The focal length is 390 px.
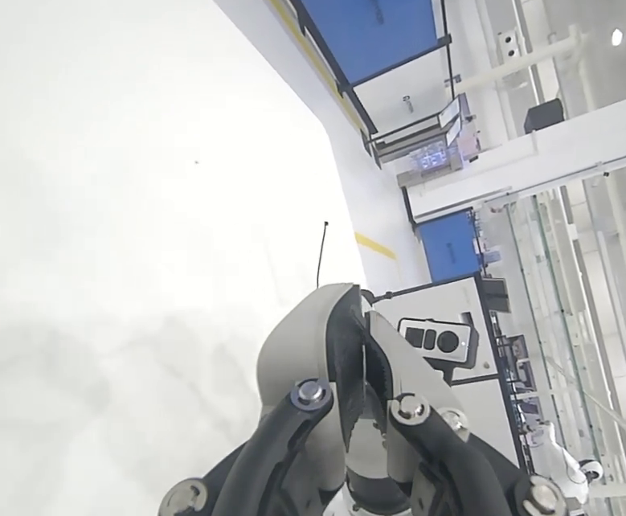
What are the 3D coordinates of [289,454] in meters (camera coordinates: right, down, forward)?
(-0.006, 0.045, 0.078)

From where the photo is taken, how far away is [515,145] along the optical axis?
3.540 meters

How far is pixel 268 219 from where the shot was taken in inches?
17.02

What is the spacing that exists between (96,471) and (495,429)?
112.5 cm

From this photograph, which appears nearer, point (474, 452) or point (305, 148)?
point (474, 452)

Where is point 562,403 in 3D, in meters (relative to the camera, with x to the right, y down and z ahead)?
(3.047, 1.764, 3.850)

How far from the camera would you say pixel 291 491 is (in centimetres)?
7.7

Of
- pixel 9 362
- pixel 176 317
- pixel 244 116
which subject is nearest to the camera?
pixel 9 362

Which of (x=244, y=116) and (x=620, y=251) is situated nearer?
(x=244, y=116)

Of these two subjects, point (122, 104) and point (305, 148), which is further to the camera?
point (305, 148)

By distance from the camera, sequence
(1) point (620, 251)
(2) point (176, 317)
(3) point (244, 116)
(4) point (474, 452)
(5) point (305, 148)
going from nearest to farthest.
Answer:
(4) point (474, 452), (2) point (176, 317), (3) point (244, 116), (5) point (305, 148), (1) point (620, 251)

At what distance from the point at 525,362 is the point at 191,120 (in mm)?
4775

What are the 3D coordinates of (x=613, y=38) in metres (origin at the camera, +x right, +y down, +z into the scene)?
(2.802, -2.045, 3.330)

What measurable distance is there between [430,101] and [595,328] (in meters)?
3.127

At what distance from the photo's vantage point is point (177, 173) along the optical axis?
1.046 ft

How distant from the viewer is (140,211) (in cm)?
27.1

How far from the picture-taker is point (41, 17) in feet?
0.832

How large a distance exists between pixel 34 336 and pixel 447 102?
12.726ft

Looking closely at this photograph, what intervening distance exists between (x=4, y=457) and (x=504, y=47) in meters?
4.738

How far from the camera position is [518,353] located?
4027mm

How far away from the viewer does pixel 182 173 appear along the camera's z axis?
12.68 inches

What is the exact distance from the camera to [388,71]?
307.8cm

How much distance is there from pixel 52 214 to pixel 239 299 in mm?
151
